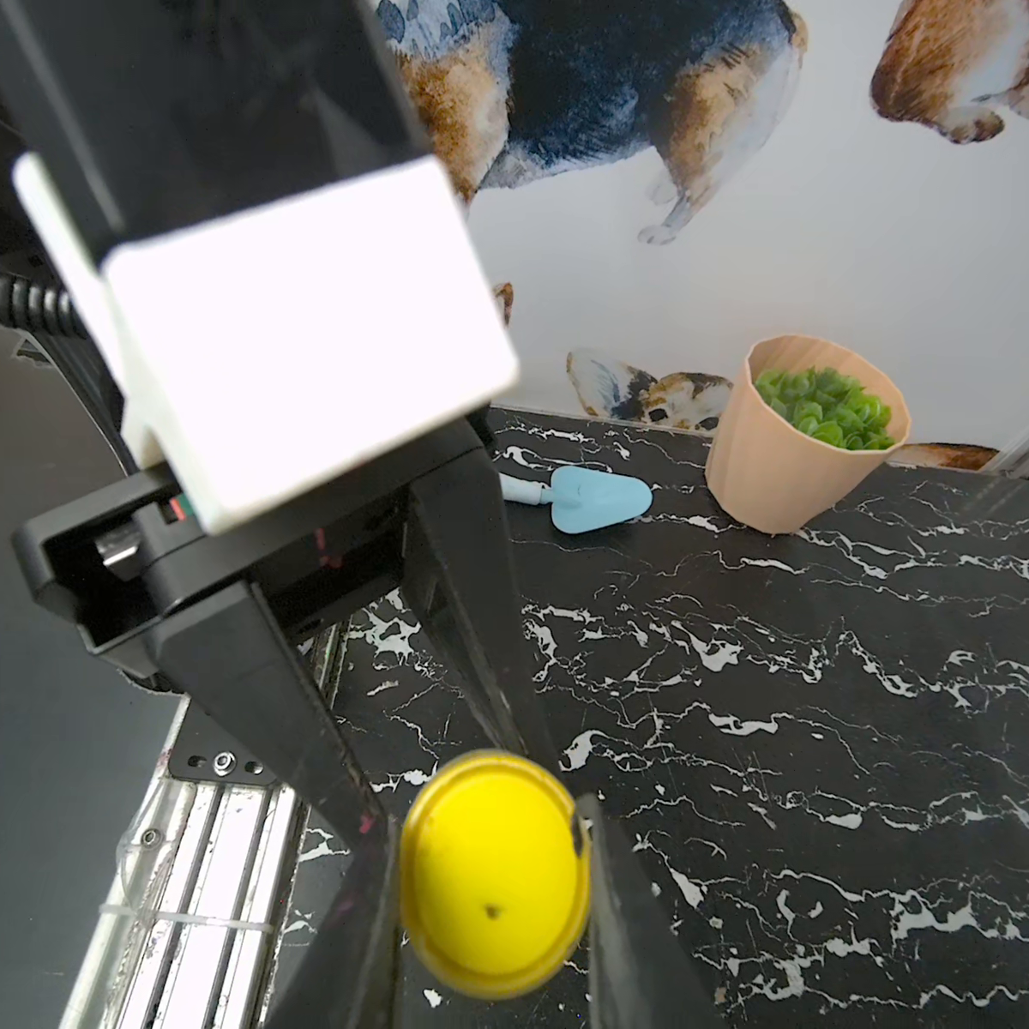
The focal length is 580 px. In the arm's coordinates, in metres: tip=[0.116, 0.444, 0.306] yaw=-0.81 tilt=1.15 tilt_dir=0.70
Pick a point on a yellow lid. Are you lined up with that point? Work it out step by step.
Yellow lid: at (494, 869)
Spot straight below the gripper: (505, 850)
Offset right in the image ≈ -0.003 m
Offset up in the image ≈ -0.004 m
Image right, in the arm's axes = (cos(yaw), sin(yaw)) = (cos(-0.81), sin(-0.81)) = (0.689, -0.724)
Image up, in the arm's axes = (-sin(yaw), cos(yaw)) = (0.724, 0.689)
Move = offset right * image right + offset up * image up = -0.003 * (0.689, -0.724) + (-0.004) * (0.724, 0.689) = (-0.005, -0.001) m
Target = tip + move = (0.116, 0.444) + (-0.005, -0.001) = (0.111, 0.443) m
Distance to move = sqrt((-0.005)^2 + (-0.001)^2) = 0.005 m
Lined up (within 0.02 m)? 0.005 < 0.02, so yes
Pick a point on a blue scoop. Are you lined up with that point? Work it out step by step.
Blue scoop: at (597, 498)
Spot straight below the gripper: (505, 850)
Offset right in the image ≈ 0.117 m
Offset up in the image ≈ 0.315 m
Image right, in the arm's axes = (cos(yaw), sin(yaw)) = (cos(-0.81), sin(-0.81)) = (0.689, -0.724)
Image up, in the arm's axes = (-sin(yaw), cos(yaw)) = (0.724, 0.689)
Move = offset right * image right + offset up * image up = 0.117 * (0.689, -0.724) + 0.315 * (0.724, 0.689) = (0.309, 0.132) m
Target = tip + move = (0.116, 0.444) + (0.309, 0.132) = (0.425, 0.576) m
Distance to move = sqrt(0.309^2 + 0.132^2) = 0.336 m
Lined up (within 0.02 m)? 0.336 >= 0.02, so no
